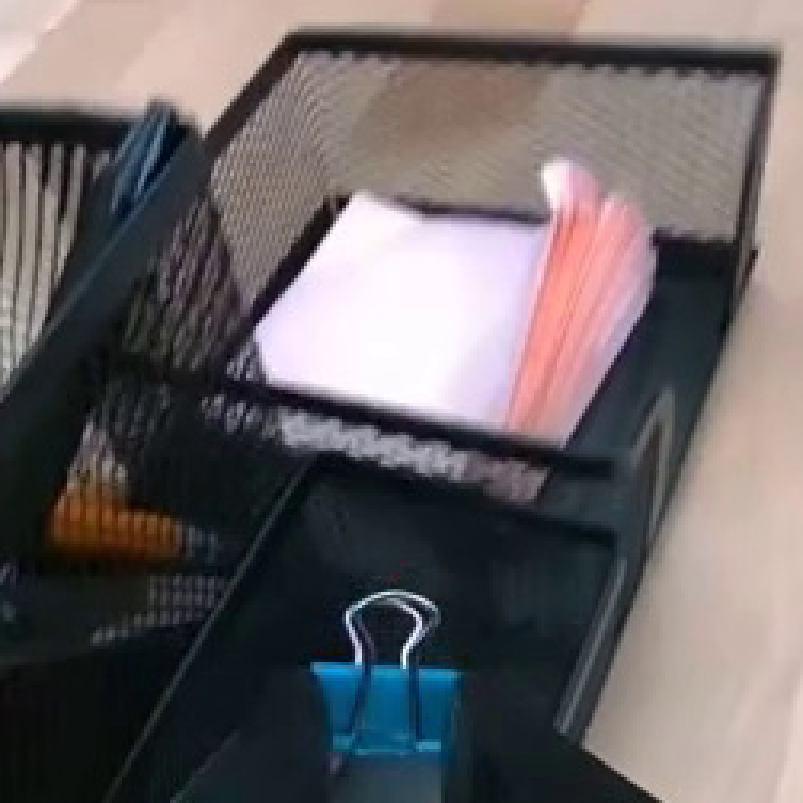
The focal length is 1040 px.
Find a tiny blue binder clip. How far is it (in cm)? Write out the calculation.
Location: (391, 705)
Endpoints: (315, 673), (459, 673)
Apparent size = 459 - 315 = 144 px
Real size ≈ 1.5 cm
Distance from the camera = focal length × real size / apparent size = 1040 × 1.5 / 144 = 10.8 cm
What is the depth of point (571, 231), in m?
0.209
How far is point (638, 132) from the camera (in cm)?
20.6
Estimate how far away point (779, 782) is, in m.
0.164
